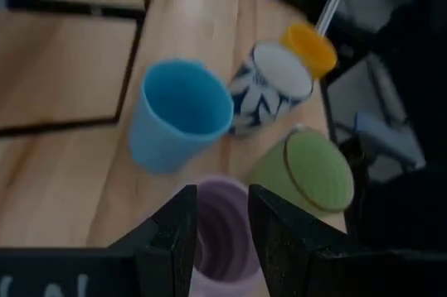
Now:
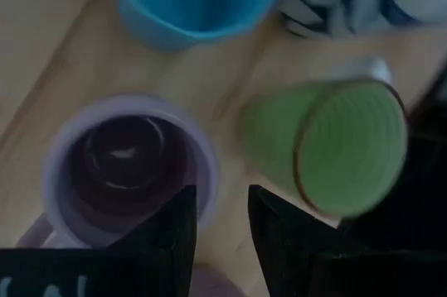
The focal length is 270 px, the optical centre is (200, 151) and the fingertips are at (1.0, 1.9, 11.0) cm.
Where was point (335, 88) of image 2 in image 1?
[286, 140]
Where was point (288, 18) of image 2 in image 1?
[233, 128]
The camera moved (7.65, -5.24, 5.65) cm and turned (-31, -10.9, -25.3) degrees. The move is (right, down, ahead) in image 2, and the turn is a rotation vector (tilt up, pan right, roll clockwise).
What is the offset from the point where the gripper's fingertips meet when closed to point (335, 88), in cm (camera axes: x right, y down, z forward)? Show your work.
Same point in image 1: (286, 140)
Lens distortion: small
With the camera's turn undone = (286, 140) rotated by (31, 10.9, 25.3) degrees = (397, 36)
Shift in x = 397 - 335 = 62 px
Pixels from centre = 397 - 200 = 197 px
Depth = (focal length * move right - pixels from centre * move ahead) / shift = (270 * 7.65 - 197 * 5.65) / 62 = (2065.5 - 1113.05) / 62 = 952.45 / 62 = 15.4 cm
Right of the camera = (x - centre x) * depth / focal length = (335 - 200) * 15.4 / 270 = 7.7 cm
Down from the camera = (y - centre y) * depth / focal length = (88 - 151) * 15.4 / 270 = -3.6 cm
From the fingertips = (right, down, depth) - fingertips = (7.7, -3.6, 15.4) - (1.0, 1.9, 11.0) = (6.7, -5.5, 4.4) cm
Between the fingers? no
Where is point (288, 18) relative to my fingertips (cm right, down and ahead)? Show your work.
Same point in image 1: (233, 128)
Lens distortion: small
With the camera's turn undone = (233, 128) rotated by (31, 10.9, 25.3) degrees = (346, -8)
Shift in x = 346 - 288 = 58 px
Pixels from centre = 346 - 200 = 146 px
Depth = (focal length * move right - pixels from centre * move ahead) / shift = (270 * 7.65 - 146 * 5.65) / 58 = (2065.5 - 824.9) / 58 = 1240.6 / 58 = 21.4 cm
Right of the camera: about 7.0 cm
Down from the camera: about -10.7 cm
From the fingertips = (right, down, depth) - fingertips = (7.0, -10.7, 21.4) - (1.0, 1.9, 11.0) = (6.0, -12.6, 10.4) cm
Between the fingers? no
